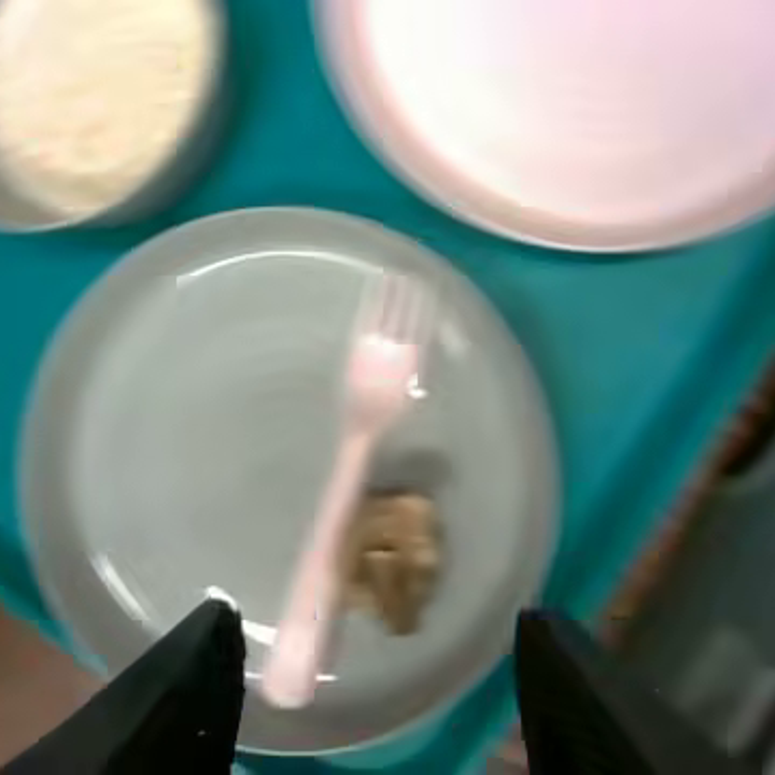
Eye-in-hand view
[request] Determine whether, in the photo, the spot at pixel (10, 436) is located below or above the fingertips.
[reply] above
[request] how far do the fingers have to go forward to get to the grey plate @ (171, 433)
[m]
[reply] about 0.157 metres
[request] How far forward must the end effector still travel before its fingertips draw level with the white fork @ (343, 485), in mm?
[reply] about 137 millimetres
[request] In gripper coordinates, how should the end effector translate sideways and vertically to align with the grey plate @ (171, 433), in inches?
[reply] left 3.1 inches, then down 2.1 inches
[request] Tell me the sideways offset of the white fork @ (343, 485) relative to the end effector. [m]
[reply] left 0.013 metres
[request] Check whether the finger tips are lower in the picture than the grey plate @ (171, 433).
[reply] yes
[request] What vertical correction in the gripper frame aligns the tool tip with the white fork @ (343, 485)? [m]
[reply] down 0.063 metres
